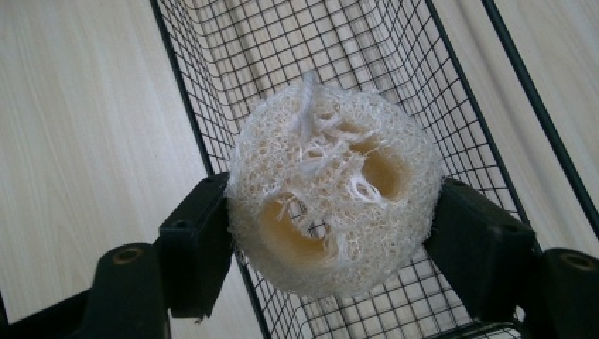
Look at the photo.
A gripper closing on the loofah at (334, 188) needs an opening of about 5.1 centimetres.
